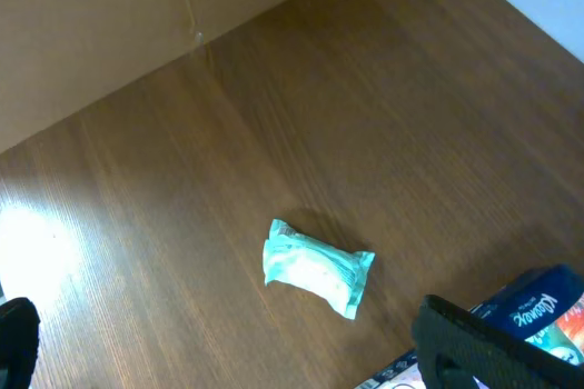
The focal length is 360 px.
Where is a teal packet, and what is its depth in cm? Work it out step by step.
Location: (307, 265)
Endpoints: (264, 252), (363, 286)
Apparent size = sqrt((363 - 264)**2 + (286 - 252)**2) = 105 px
True size ~ 11.3 cm
Depth = focal length * true size / apparent size = 360 * 11.3 / 105 = 38.7 cm
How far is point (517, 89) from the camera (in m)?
0.474
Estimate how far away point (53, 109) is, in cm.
50.9
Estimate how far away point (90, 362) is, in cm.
41.6
